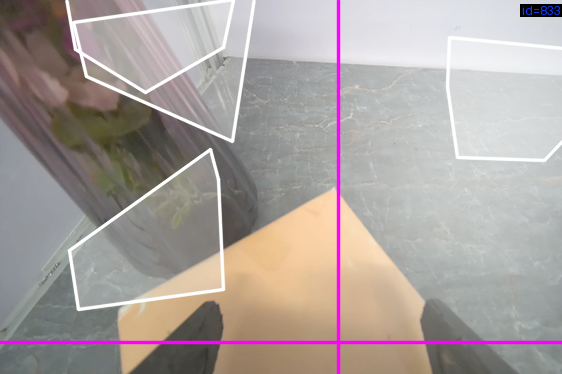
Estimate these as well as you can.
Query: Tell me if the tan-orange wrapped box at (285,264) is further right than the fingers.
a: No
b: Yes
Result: a: No
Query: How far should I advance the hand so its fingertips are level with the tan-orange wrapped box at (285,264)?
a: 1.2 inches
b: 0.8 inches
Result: a: 1.2 inches
